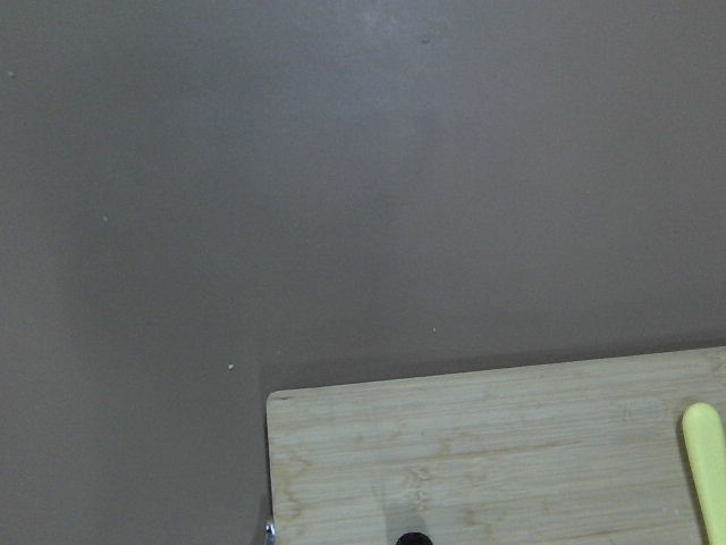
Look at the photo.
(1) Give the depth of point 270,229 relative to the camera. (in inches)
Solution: Roughly 11.3 inches.
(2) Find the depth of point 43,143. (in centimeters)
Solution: It's roughly 27.9 centimeters from the lens.
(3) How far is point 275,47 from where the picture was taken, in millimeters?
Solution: The depth is 293 millimeters.
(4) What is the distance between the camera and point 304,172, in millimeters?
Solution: Its depth is about 289 millimeters.
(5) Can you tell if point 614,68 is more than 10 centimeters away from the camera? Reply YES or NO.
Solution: YES
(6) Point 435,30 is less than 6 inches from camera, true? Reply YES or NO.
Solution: NO
